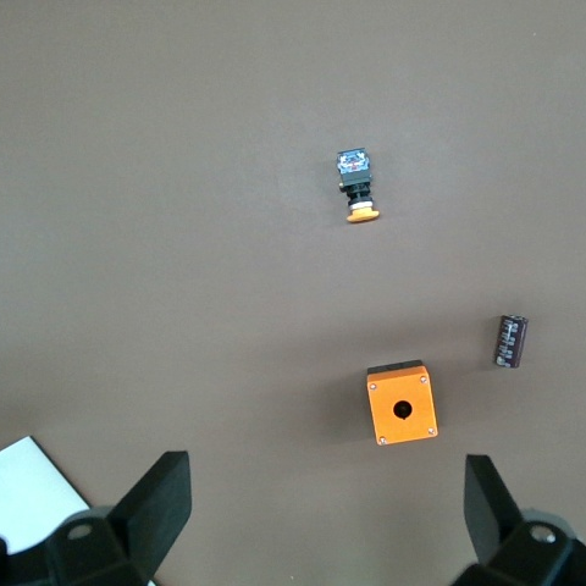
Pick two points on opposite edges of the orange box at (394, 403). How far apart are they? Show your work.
True size ≈ 7.1 cm
Endpoints: (371, 407), (432, 397)
Size in pixels = √((432 - 371)² + (407 - 397)²) = 62 px
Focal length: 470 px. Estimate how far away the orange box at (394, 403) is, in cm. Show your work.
Depth = focal length × true size / size in pixels = 470 × 7.1 / 62 = 53.8 cm
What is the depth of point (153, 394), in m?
0.613
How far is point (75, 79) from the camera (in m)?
0.562
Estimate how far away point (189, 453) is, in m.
0.623
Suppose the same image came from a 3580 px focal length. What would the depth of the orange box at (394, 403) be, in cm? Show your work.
Depth = focal length × true size / size in pixels = 3580 × 7.1 / 62 = 410.0 cm
